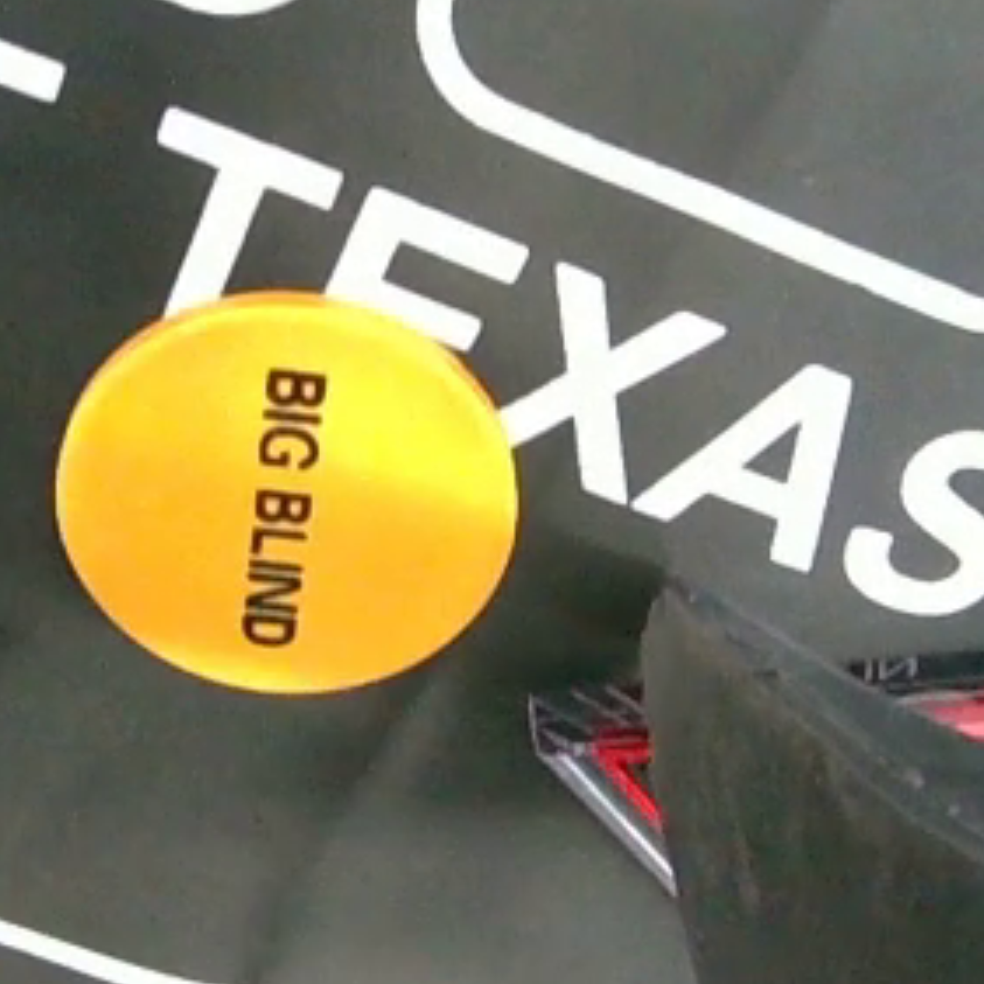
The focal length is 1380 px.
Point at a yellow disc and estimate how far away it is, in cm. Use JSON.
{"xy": [285, 470], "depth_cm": 14.1}
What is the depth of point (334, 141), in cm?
12.5
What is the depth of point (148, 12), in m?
0.12
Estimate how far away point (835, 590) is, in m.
0.15
